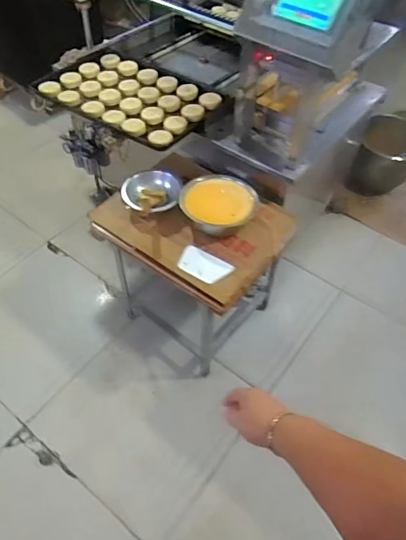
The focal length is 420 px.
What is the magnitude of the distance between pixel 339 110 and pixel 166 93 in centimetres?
64.9

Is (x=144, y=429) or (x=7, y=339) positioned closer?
(x=144, y=429)

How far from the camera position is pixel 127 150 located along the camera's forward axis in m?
1.750

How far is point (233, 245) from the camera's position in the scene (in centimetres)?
126.5

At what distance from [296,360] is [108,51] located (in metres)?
1.402

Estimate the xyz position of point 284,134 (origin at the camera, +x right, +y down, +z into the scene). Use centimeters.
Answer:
(26.1, -43.2, 134.3)

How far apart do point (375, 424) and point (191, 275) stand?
3.343 feet

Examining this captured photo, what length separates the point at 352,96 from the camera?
1.583 meters

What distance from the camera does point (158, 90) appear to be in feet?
4.925

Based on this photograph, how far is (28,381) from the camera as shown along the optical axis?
1.586m

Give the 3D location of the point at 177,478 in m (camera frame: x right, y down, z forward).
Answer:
(-0.080, 0.665, 1.343)

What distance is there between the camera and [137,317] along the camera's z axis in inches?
67.22

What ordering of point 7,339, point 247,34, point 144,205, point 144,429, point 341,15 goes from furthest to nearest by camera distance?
1. point 7,339
2. point 144,429
3. point 144,205
4. point 247,34
5. point 341,15

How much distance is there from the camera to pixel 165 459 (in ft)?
4.501

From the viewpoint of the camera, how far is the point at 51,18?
2.421m

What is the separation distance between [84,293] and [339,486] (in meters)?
1.512

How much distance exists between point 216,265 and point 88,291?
819 mm

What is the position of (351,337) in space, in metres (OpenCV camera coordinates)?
(0.601, 0.271, 1.704)

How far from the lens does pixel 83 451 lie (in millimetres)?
1391

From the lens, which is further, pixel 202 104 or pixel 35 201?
pixel 35 201

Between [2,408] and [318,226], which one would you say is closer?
[2,408]

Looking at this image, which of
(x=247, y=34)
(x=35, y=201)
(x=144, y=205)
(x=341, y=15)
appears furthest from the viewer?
(x=35, y=201)

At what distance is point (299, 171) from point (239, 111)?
0.278 m
